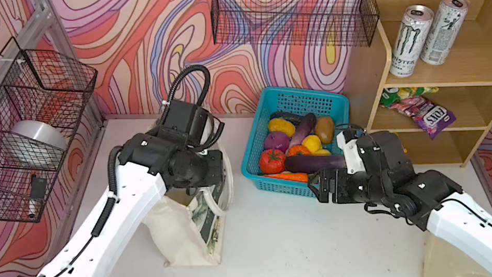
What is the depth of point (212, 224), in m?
0.883
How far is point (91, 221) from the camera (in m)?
0.466
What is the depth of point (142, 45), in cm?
108.7
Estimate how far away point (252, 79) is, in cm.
118.7
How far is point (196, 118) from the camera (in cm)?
62.3
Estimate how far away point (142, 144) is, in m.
0.544
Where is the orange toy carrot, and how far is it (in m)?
(287, 175), 1.002 m
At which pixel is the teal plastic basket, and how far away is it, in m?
(335, 105), 1.172 m
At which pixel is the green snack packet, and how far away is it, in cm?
(390, 96), 97.2 cm
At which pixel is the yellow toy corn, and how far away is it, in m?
(276, 124), 1.157 m
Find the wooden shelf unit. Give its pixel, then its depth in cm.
(414, 92), 98.3 cm
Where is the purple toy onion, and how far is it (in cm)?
(276, 140), 108.9 cm
